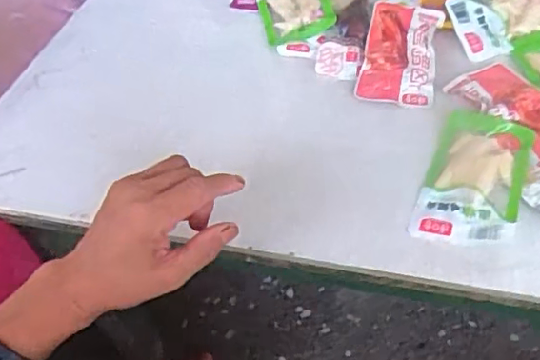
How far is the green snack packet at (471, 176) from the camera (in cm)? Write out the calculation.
Endpoints: (491, 114), (454, 242)
Physical size ≈ 11.4 cm
Size in the image = √((491 − 454)² + (242 − 114)²) = 133 px
Focal length ≈ 560 px
Distance = focal length × physical size ÷ size in the image = 560 × 11.4 ÷ 133 = 48.0 cm
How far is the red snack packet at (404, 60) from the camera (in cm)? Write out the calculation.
Endpoints: (405, 4), (392, 103)
Physical size ≈ 10.5 cm
Size in the image = √((405 − 392)² + (103 − 4)²) = 100 px
Distance = focal length × physical size ÷ size in the image = 560 × 10.5 ÷ 100 = 58.8 cm
